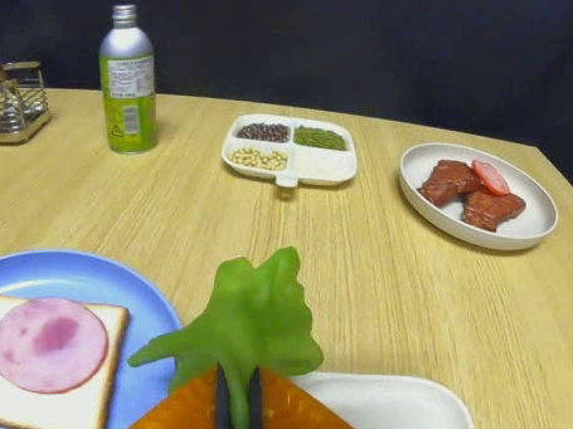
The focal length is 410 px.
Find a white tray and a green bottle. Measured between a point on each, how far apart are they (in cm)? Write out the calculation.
White tray: at (316, 166), depth ~ 45.9 cm
Green bottle: at (126, 47), depth ~ 40.7 cm
Offset across the image ~ 25.6 cm
Depth offset = 45.9 - 40.7 = 5.2 cm
Total distance = sqrt(offset across the image**2 + depth offset**2) = sqrt(25.6**2 + 5.2**2) = 26.1 cm
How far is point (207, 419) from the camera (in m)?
0.10
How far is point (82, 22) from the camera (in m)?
0.69
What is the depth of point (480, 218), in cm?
37.8
